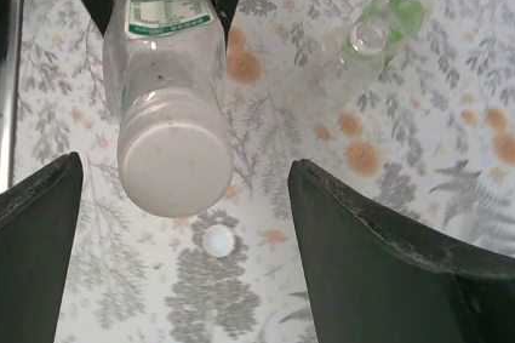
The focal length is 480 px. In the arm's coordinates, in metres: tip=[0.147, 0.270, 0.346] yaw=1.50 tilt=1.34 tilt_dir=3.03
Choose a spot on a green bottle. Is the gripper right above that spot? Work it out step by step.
Green bottle: pixel (404, 0)
Spot straight below the gripper: (181, 175)
Gap right in the image ≈ 0.260 m
Gap up in the image ≈ 0.267 m
Image right, in the arm's axes = (cos(yaw), sin(yaw)) = (cos(1.50), sin(1.50)) = (0.071, 0.997)
Image up, in the arm's axes = (-sin(yaw), cos(yaw)) = (-0.997, 0.071)
Move = gap right * image right + gap up * image up = 0.260 * (0.071, 0.997) + 0.267 * (-0.997, 0.071) = (-0.248, 0.278) m
Goal = tip + move = (0.147, 0.270) + (-0.248, 0.278) = (-0.101, 0.548) m
Distance to move = sqrt((-0.248)^2 + 0.278^2) = 0.373 m
Lined up (within 0.02 m)? 0.373 >= 0.02, so no
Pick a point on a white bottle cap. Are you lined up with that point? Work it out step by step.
White bottle cap: pixel (218, 239)
Spot straight below the gripper: (181, 175)
Gap right in the image ≈ 0.085 m
Gap up in the image ≈ 0.043 m (measured in the arm's xy plane; from this camera angle, the point appears below the landing spot)
Image right, in the arm's axes = (cos(yaw), sin(yaw)) = (cos(1.50), sin(1.50)) = (0.071, 0.997)
Image up, in the arm's axes = (-sin(yaw), cos(yaw)) = (-0.997, 0.071)
Move = gap right * image right + gap up * image up = 0.085 * (0.071, 0.997) + 0.043 * (-0.997, 0.071) = (-0.037, 0.088) m
Goal = tip + move = (0.147, 0.270) + (-0.037, 0.088) = (0.110, 0.358) m
Distance to move = sqrt((-0.037)^2 + 0.088^2) = 0.095 m
Lined up (within 0.02 m)? 0.095 >= 0.02, so no
